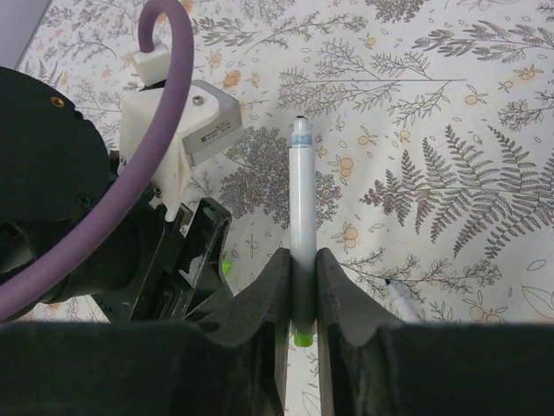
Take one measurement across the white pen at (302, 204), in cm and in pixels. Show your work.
True span ≈ 7.8 cm
Opposite edges: (302, 116), (304, 346)
Apparent span = sqrt((304 - 302)^2 + (346 - 116)^2) = 230 px
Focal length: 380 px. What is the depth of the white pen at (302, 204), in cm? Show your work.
Depth = focal length * true span / apparent span = 380 * 7.8 / 230 = 12.9 cm
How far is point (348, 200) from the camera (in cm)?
30.9
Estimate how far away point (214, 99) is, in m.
0.200
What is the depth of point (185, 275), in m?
0.229
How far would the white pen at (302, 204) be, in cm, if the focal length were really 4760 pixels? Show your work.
Depth = focal length * true span / apparent span = 4760 * 7.8 / 230 = 161.4 cm
